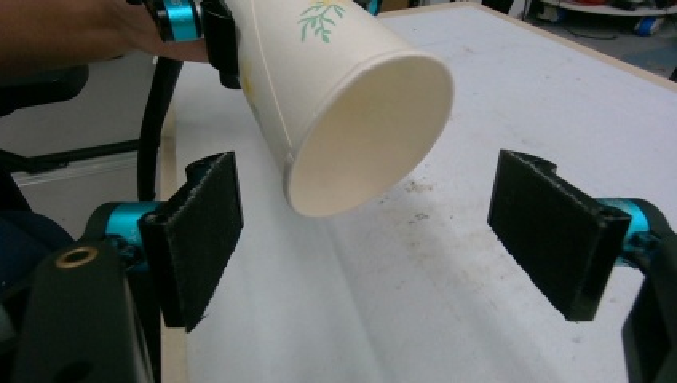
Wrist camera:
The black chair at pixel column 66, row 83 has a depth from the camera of 350 mm.
